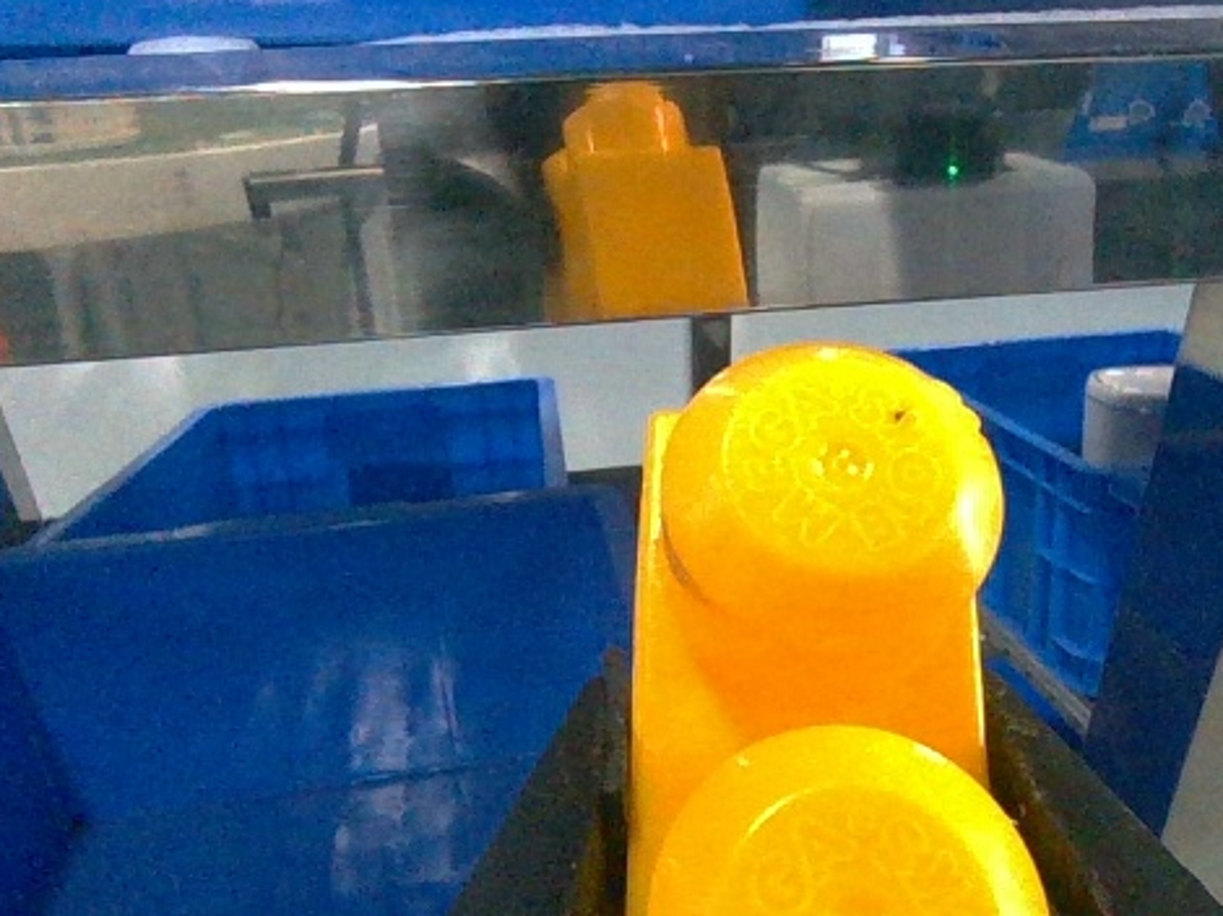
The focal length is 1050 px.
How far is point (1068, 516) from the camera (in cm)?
70.2
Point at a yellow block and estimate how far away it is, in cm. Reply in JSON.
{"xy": [836, 909], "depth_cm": 6.4}
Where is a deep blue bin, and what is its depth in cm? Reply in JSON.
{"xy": [50, 818], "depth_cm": 56.1}
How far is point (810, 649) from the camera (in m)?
0.08
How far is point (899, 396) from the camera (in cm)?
7.7
